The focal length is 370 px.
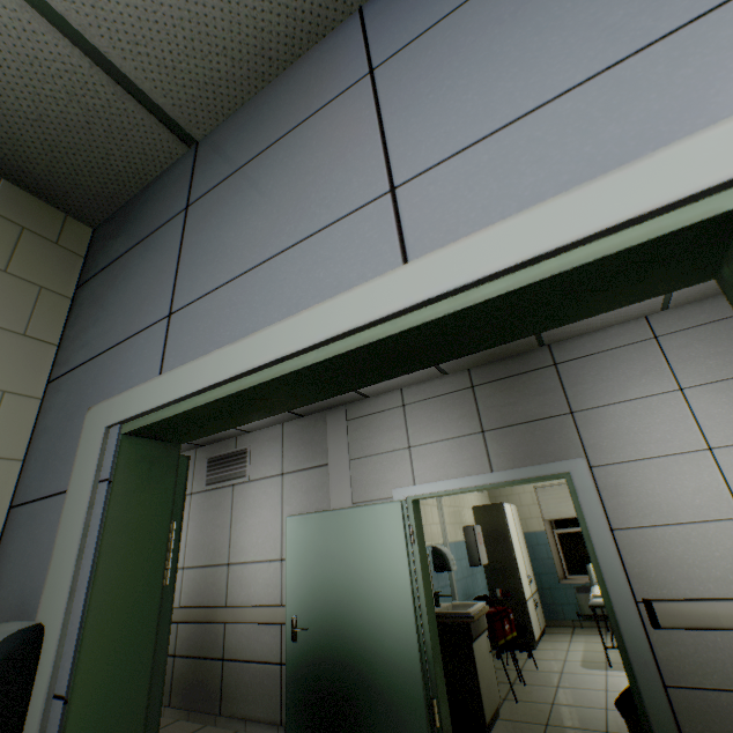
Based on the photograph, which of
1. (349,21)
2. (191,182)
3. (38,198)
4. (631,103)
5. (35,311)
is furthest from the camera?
(38,198)

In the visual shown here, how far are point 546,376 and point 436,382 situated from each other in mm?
1116

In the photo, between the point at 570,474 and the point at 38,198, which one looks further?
the point at 570,474

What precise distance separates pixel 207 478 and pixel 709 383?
595 centimetres

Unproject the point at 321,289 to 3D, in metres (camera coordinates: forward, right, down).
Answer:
(0.86, -0.10, -0.18)

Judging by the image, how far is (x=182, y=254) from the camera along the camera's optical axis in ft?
4.24

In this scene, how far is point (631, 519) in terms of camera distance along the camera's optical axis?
2915 millimetres

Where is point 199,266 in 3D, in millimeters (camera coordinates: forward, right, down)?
(1201, -545, -326)

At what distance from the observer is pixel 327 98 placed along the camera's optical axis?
3.71 feet

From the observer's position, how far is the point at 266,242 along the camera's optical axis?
3.43 feet

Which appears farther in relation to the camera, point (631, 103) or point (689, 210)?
point (631, 103)

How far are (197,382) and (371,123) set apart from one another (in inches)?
32.4

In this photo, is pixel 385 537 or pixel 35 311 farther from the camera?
pixel 385 537

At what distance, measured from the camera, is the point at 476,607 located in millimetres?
3904

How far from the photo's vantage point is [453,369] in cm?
399

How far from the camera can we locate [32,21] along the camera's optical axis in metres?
1.17

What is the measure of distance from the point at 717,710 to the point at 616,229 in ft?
11.7

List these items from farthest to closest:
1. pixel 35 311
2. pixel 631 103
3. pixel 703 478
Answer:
1. pixel 703 478
2. pixel 35 311
3. pixel 631 103

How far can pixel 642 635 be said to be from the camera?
2.66 m

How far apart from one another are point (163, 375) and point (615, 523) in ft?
11.2

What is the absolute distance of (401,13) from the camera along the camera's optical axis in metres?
1.08

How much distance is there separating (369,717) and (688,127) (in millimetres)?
4403

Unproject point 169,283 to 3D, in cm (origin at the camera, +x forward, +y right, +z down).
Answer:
(127, -68, -29)
